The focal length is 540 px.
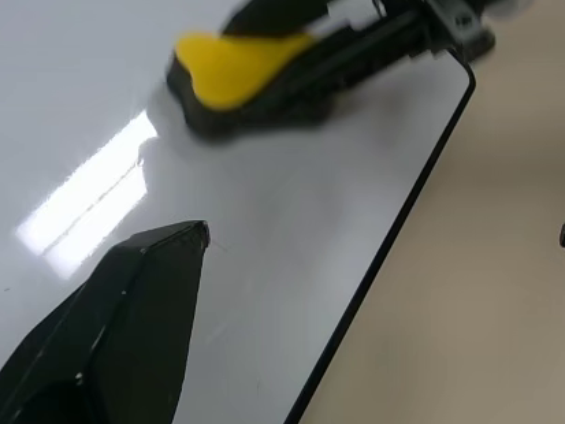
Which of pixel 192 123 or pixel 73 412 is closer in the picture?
pixel 73 412

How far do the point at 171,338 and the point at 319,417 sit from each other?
12.6cm

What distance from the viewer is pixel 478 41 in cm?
18.1

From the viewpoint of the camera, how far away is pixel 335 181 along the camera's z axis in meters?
0.235

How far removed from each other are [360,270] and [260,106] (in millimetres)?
80

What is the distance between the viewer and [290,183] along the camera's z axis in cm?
22.7

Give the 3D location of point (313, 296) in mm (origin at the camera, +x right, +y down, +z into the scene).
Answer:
(13, 34, 218)

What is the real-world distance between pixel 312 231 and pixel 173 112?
7.4 cm

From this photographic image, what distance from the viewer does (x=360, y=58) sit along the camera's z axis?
0.653 feet

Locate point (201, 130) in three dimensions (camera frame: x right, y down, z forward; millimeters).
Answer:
(-31, -32, 215)

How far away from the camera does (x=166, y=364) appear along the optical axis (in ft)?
0.270

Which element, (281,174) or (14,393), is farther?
(281,174)

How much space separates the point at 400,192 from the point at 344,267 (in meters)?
0.049

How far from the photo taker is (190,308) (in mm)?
98

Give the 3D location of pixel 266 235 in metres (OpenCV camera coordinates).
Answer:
(-0.006, 0.009, 0.216)

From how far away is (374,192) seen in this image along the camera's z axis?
0.243 metres

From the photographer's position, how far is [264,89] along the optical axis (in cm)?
20.2

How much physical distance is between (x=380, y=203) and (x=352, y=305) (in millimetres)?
51

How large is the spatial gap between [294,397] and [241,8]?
14.8 cm

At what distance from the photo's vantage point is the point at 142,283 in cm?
7.4
